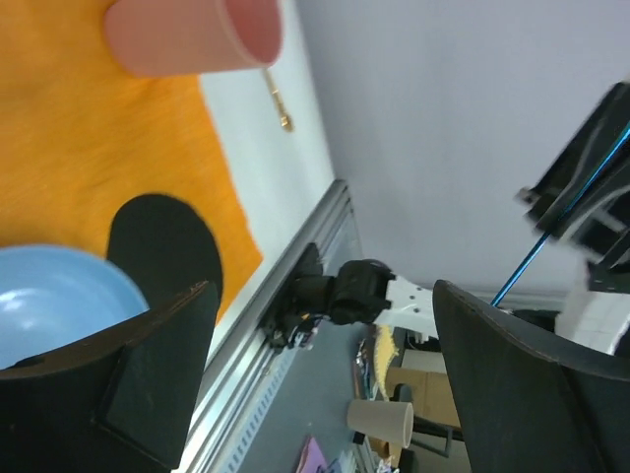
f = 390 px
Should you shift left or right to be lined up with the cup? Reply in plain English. Going by the photo, left.
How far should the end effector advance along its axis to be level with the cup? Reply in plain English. Around 0.206 metres forward.
